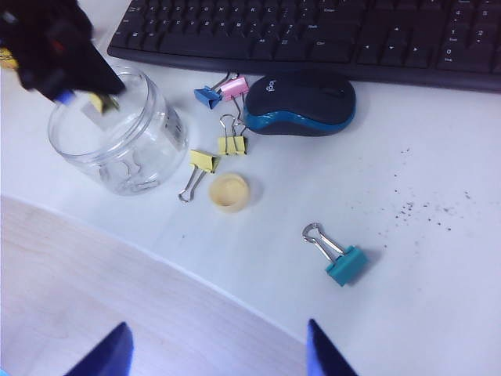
Query: Relative move from jaws to the black keyboard at 419,42? No need to be exact.
Result: 139 millimetres right / 29 millimetres up / 253 millimetres forward
Query: how far forward must the claw go to be level with the teal clip at 345,266
No need to be exact.
Result: Approx. 113 millimetres
Query: Determine whether the teal clip at 345,266 is positioned to the right of the gripper in the frame. Answer yes or no.
Result: Yes
